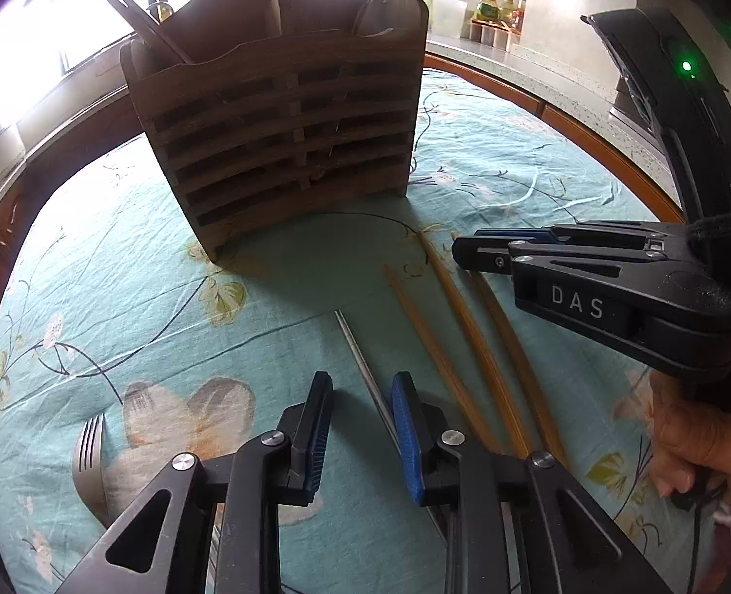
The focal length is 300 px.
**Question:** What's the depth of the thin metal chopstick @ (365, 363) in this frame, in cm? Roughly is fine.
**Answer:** It's about 14 centimetres away.

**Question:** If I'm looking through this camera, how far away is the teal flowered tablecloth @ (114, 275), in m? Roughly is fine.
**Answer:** I'd say 0.17 metres.

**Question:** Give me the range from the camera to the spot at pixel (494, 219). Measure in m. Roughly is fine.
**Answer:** 0.19 metres or so.

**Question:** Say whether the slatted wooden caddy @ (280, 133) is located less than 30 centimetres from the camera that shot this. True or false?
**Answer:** true

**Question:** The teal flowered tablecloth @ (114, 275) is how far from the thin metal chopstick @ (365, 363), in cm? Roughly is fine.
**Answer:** Close to 19 centimetres.

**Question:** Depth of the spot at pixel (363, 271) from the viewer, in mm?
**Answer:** Maybe 167 millimetres.

